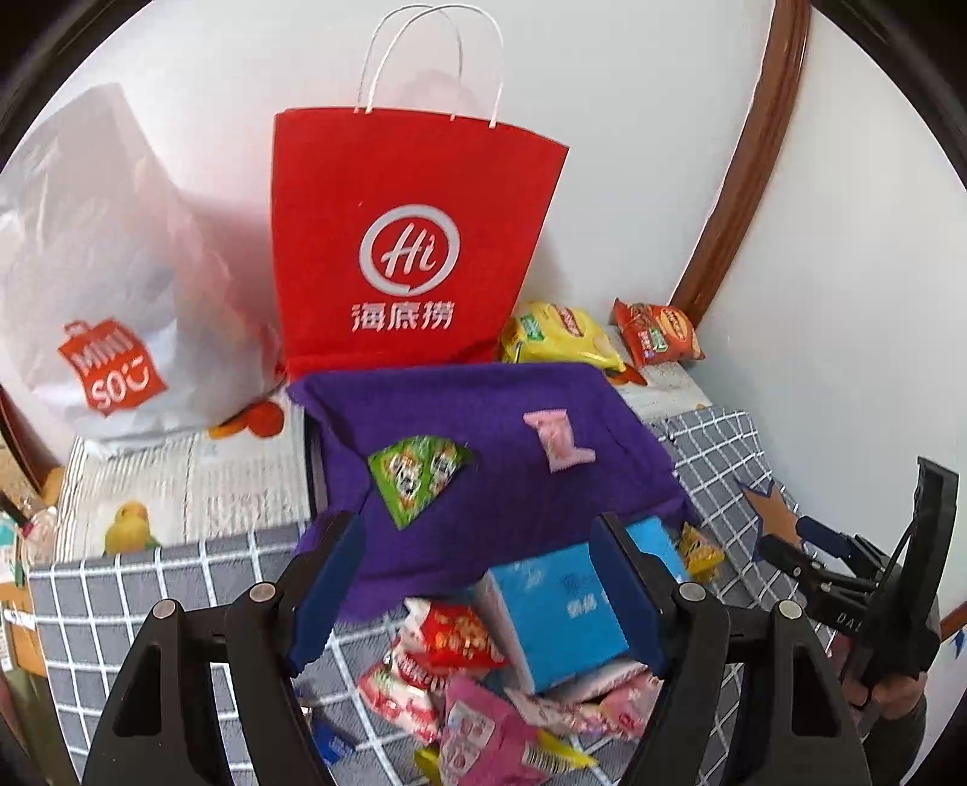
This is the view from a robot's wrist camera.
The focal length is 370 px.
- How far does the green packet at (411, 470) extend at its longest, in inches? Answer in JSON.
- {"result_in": 3.3}
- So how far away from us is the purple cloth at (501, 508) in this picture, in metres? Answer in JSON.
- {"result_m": 0.315}
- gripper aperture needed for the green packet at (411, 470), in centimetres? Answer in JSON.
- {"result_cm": 5.1}
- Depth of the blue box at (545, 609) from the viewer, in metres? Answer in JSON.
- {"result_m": 0.208}
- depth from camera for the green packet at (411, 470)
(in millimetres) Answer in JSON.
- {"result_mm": 287}
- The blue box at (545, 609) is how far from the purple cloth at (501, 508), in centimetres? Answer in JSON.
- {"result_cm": 11.6}
